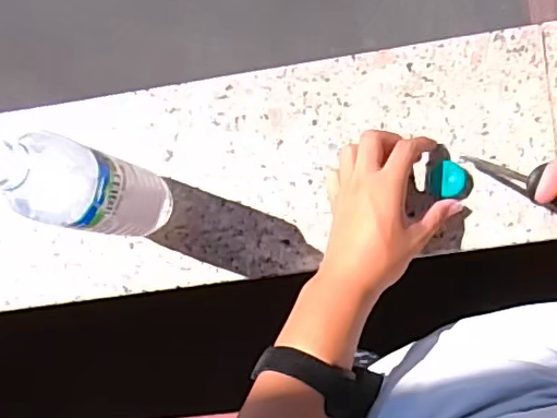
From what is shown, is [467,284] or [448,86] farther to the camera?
[467,284]

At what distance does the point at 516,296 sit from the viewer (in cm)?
66.1

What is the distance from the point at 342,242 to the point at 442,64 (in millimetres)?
188

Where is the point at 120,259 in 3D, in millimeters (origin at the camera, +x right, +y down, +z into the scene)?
(-147, 48, 601)

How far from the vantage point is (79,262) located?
604 millimetres

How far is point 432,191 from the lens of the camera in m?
0.546

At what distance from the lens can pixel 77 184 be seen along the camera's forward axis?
1.416ft

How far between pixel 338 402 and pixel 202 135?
0.926 feet

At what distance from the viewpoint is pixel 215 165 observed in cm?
59.0

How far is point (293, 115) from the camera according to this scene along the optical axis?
1.904ft

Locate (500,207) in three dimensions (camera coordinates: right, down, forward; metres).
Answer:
(0.196, -0.001, 0.539)

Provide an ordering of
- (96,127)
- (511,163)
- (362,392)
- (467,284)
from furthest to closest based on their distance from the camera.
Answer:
(467,284)
(96,127)
(511,163)
(362,392)

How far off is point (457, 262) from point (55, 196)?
1.419 ft

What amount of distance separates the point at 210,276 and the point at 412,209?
195 millimetres

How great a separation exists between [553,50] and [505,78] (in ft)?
0.153

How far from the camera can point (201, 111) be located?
595mm

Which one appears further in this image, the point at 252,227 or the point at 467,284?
the point at 467,284

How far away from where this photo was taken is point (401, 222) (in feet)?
1.612

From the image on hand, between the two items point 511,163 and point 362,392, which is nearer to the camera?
point 362,392

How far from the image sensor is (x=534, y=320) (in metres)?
0.516

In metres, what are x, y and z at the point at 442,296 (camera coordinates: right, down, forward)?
(0.185, 0.098, 0.687)

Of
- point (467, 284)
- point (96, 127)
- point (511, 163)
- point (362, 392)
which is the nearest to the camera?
point (362, 392)

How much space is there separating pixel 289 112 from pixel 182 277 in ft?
0.592
